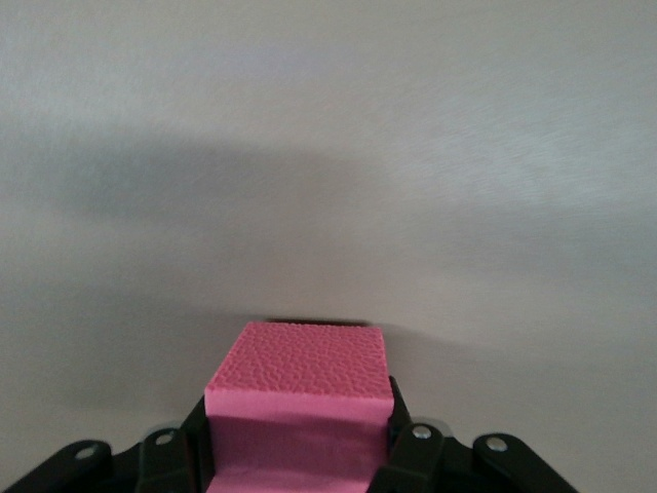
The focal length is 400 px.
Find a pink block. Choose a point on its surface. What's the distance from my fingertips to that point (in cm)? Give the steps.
Where the fingertips would meet: pixel (304, 392), depth: about 16.4 cm
Pink block: pixel (300, 394), depth: about 12.0 cm
Ahead = object depth - fingertip depth = 12.0 - 16.4 = -4.4 cm
Right of the fingertips: about 0.2 cm
Down from the fingertips: about -1.5 cm
Total distance = sqrt(ahead^2 + right^2 + down^2) = sqrt((-4.4)^2 + 0.2^2 + (-1.5)^2) = 4.7 cm
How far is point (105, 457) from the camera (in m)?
0.103
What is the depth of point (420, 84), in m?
0.167
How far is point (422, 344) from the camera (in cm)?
19.0
